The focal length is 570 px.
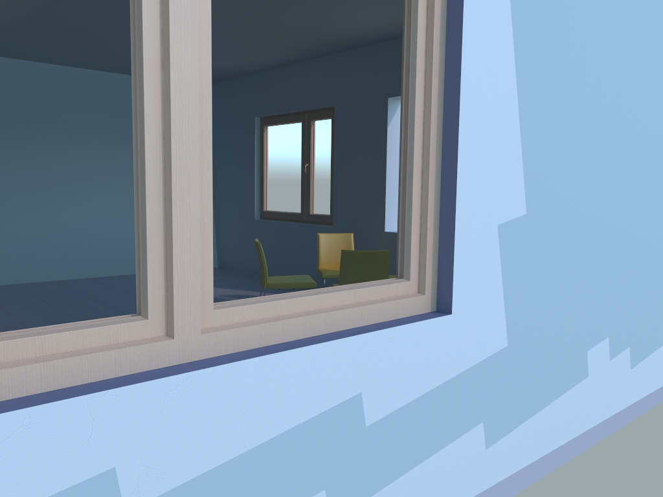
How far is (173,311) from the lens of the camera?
1332 mm

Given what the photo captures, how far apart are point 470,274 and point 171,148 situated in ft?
3.72

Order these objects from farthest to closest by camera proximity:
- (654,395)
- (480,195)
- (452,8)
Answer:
(654,395), (480,195), (452,8)

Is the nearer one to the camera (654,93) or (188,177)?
(188,177)

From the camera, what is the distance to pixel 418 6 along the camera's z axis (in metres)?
1.82

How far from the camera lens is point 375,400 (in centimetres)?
172

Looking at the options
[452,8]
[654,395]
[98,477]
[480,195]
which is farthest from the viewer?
[654,395]

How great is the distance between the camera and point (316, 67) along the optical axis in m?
6.15

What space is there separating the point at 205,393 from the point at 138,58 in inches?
30.2

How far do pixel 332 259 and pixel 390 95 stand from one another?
64.2 inches

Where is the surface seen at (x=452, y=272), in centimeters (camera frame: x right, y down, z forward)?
(40, 8, 192)

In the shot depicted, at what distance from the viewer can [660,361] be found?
3302 mm

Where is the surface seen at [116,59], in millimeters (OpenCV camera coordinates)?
(-2387, -2092, 6366)

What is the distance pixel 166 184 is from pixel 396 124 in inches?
175

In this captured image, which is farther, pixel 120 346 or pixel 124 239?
pixel 124 239

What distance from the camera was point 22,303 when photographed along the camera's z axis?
5418 millimetres

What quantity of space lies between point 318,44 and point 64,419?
4.99m

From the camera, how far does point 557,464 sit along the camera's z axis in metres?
2.56

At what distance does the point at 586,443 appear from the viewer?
9.00 feet

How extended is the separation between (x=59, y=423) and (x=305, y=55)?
544 centimetres

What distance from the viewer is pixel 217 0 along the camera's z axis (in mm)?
4280

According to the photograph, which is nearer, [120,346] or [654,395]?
[120,346]

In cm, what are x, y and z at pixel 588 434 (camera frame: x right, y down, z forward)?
(123, 89, 274)
